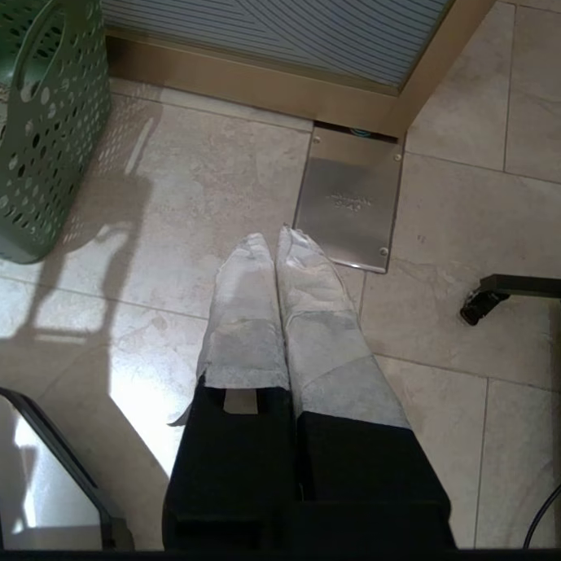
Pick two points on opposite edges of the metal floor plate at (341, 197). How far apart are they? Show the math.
Real size: about 15.6 cm
Endpoints: (300, 189), (395, 209)
Apparent size = sqrt((395 - 300)^2 + (209 - 189)^2) = 97 px
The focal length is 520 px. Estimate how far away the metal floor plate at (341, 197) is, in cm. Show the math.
Distance = focal length * real size / apparent size = 520 * 15.6 / 97 = 83.6 cm
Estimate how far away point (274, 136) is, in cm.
86.1
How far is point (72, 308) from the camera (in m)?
0.781
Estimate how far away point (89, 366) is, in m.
0.758
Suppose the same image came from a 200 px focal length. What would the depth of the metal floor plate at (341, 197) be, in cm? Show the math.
Distance = focal length * real size / apparent size = 200 * 15.6 / 97 = 32.2 cm
